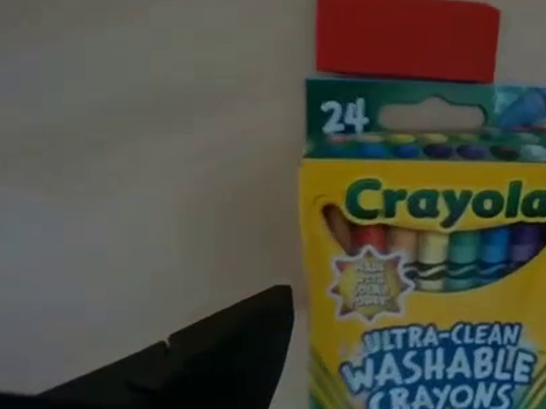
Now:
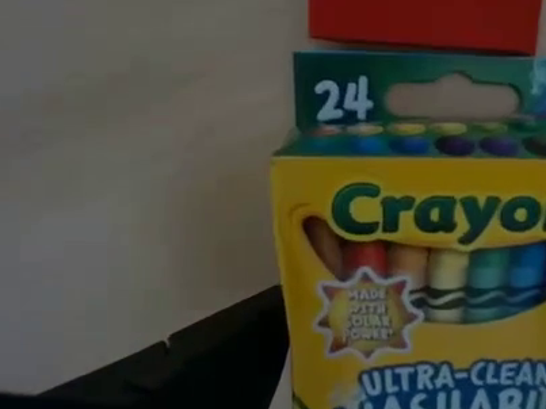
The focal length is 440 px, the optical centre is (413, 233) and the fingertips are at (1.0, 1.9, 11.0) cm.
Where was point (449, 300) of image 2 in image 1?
[434, 273]
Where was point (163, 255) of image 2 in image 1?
[186, 246]
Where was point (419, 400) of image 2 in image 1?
[410, 356]
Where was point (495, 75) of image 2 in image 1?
[465, 98]
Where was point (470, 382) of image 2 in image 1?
[451, 341]
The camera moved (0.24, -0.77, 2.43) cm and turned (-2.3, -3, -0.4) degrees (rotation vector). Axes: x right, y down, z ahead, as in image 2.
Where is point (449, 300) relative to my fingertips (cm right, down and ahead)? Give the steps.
Match in image 1: (434, 273)
Lens distortion: small
With the camera's turn undone = (434, 273) rotated by (2.3, 3, 0.4) degrees = (457, 256)
Parallax in y = 256 − 300 = -44 px
Pixels from centre = 256 − 233 = 23 px
Depth = (focal length × move down − pixels from centre × move ahead) ÷ parallax = (440 × (-0.77) − 23 × 2.43) ÷ (-44) = (-338.8 − 55.89) ÷ (-44) = -394.69 ÷ (-44) = 9.0 cm
Right of the camera = (x − centre x) × depth ÷ focal length = (449 − 413) × 9.0 ÷ 440 = 0.7 cm
Down from the camera = (y − centre y) × depth ÷ focal length = (300 − 233) × 9.0 ÷ 440 = 1.4 cm
From the fingertips = (right, down, depth) − fingertips = (0.7, 1.4, 9.0) − (1.0, 1.9, 11.0) = (-0.3, -0.5, -2.0) cm
Between the fingers? maybe
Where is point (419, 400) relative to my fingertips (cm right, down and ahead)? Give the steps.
Match in image 1: (410, 356)
Lens distortion: small
With the camera's turn undone = (410, 356) rotated by (2.3, 3, 0.4) degrees = (432, 337)
Parallax in y = 337 − 400 = -63 px
Pixels from centre = 337 − 233 = 104 px
Depth = (focal length × move down − pixels from centre × move ahead) ÷ parallax = (440 × (-0.77) − 104 × 2.43) ÷ (-63) = (-338.8 − 252.72) ÷ (-63) = -591.52 ÷ (-63) = 9.4 cm
Right of the camera = (x − centre x) × depth ÷ focal length = (419 − 413) × 9.4 ÷ 440 = 0.1 cm
Down from the camera = (y − centre y) × depth ÷ focal length = (400 − 233) × 9.4 ÷ 440 = 3.6 cm
From the fingertips = (right, down, depth) − fingertips = (0.1, 3.6, 9.4) − (1.0, 1.9, 11.0) = (-0.9, 1.7, -1.6) cm
Between the fingers? maybe
